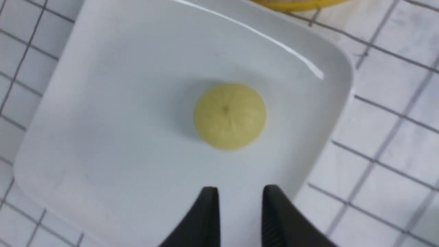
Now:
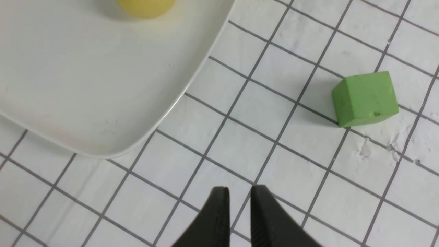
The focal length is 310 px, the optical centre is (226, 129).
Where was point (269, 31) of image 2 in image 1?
[375, 148]
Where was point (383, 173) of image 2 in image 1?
out of view
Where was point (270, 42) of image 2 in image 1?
[376, 161]
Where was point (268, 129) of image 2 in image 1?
out of view
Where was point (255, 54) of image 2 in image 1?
[356, 176]
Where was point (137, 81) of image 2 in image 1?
[226, 210]
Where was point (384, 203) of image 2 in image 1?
out of view
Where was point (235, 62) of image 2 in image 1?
[332, 187]
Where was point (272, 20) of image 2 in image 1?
[377, 131]
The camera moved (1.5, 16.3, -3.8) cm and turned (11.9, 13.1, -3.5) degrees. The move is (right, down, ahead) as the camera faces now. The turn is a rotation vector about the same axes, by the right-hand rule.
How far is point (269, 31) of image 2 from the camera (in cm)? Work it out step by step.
Same point in image 1: (375, 148)
Lens distortion: small
With the camera's turn undone = (375, 148) rotated by (-11.9, -13.1, 3.5) degrees = (295, 217)
Shift in y = 217 − 31 = 186 px
Pixels from centre = 217 − 129 = 88 px
Depth = (focal length × move down − pixels from centre × move ahead) ÷ shift = (310 × 16.3 − 88 × (-3.8)) ÷ 186 = (5053 − (-334.4)) ÷ 186 = 5387.4 ÷ 186 = 29.0 cm
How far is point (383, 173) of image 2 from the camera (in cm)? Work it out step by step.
Same point in image 1: out of view, so can't triangulate
Estimated depth ≈ 26.0 cm
